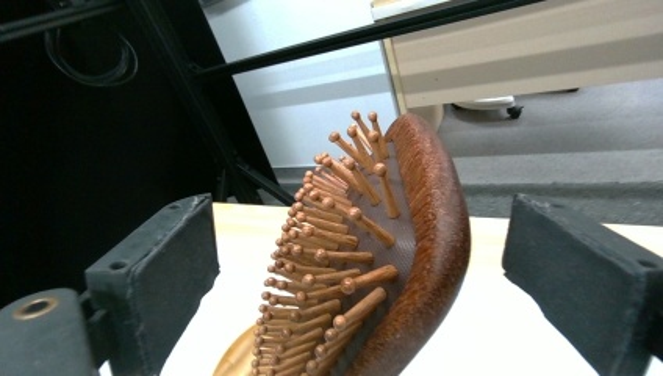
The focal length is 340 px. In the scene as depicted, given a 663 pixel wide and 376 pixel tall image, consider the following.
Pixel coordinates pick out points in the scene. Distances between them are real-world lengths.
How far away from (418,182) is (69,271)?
56.57 inches

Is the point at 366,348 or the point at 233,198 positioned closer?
the point at 366,348

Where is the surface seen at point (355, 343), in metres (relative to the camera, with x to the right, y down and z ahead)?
(0.006, 0.036, 0.077)

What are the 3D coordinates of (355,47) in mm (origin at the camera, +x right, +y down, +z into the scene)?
(94, -520, 1262)

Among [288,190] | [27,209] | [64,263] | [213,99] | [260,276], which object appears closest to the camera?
[260,276]

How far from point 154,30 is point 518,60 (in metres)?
1.256

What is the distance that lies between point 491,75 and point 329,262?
50.40 inches

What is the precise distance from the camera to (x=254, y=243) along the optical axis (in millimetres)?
437

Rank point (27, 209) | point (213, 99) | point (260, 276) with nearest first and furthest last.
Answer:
point (260, 276) → point (27, 209) → point (213, 99)

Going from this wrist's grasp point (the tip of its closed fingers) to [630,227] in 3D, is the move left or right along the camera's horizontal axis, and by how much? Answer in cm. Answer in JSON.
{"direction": "right", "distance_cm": 26.0}

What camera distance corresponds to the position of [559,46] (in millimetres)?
1030

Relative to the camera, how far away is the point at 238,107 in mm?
1378

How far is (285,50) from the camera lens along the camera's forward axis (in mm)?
1057

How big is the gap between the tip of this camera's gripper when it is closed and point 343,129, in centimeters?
142.7

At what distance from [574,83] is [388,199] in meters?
1.298

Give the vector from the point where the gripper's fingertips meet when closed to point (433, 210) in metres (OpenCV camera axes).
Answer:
(0.014, -0.001, -0.037)

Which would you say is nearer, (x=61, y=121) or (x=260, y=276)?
(x=260, y=276)

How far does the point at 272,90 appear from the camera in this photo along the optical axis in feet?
5.083

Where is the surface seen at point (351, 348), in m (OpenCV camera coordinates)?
(0.005, 0.036, 0.077)

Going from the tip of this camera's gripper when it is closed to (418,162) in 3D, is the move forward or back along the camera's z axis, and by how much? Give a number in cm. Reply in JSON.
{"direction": "back", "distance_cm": 2.1}

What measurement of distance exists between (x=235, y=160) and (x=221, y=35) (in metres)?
0.546

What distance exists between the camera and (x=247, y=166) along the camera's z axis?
1500 millimetres

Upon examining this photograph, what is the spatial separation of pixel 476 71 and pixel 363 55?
0.403 m

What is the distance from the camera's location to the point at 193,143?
4.810 feet

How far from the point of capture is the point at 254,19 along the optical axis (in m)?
1.357

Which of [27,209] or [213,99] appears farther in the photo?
[213,99]

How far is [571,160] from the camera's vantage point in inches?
50.57
